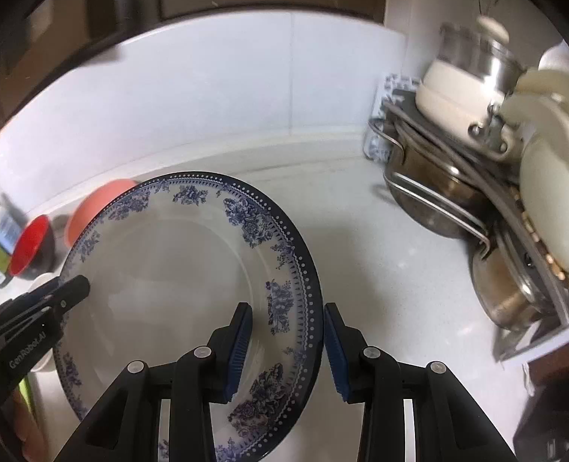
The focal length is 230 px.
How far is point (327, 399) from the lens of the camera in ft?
0.497

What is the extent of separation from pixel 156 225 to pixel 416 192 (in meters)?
0.254

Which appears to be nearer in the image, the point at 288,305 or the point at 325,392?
the point at 288,305

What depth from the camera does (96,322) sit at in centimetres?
11.7

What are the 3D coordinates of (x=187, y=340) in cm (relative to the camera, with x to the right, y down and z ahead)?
(-5.6, 6.1, 11.3)

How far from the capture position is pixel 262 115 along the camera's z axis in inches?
11.41

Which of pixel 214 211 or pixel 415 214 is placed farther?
pixel 415 214

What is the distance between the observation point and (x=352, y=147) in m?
0.352

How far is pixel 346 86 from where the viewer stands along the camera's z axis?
0.910ft

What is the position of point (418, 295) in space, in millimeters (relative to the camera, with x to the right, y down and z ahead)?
(145, 67, 212)

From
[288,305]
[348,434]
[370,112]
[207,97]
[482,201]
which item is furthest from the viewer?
[370,112]

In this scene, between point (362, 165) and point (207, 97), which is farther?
point (362, 165)

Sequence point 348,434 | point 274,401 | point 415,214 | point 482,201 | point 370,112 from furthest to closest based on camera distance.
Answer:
point 370,112 > point 415,214 > point 482,201 > point 348,434 > point 274,401

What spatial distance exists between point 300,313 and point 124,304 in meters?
0.122

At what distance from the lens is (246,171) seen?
33.5cm

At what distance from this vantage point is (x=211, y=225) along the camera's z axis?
0.494ft

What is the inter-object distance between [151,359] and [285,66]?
32.6 cm

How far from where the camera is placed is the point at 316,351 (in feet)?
0.289

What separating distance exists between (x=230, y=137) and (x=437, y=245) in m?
0.316

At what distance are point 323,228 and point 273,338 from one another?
0.184m

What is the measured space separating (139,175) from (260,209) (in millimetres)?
256

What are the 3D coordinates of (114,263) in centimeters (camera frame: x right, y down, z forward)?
(-13.2, 2.3, 14.3)

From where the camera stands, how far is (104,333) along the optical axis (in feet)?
0.370
